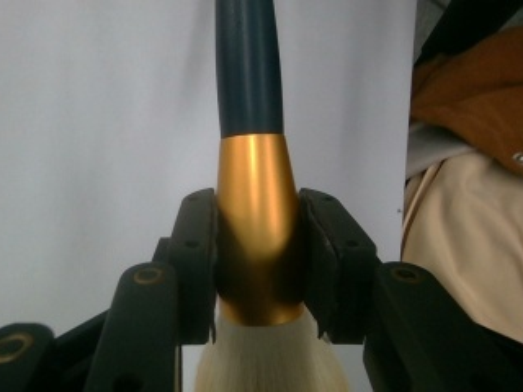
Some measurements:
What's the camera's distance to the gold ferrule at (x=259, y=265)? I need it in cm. 7 cm
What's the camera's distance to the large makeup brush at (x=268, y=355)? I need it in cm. 7 cm
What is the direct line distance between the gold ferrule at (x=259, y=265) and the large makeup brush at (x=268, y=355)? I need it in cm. 2 cm
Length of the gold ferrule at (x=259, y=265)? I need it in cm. 4 cm
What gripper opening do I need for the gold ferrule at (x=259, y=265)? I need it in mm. 16 mm
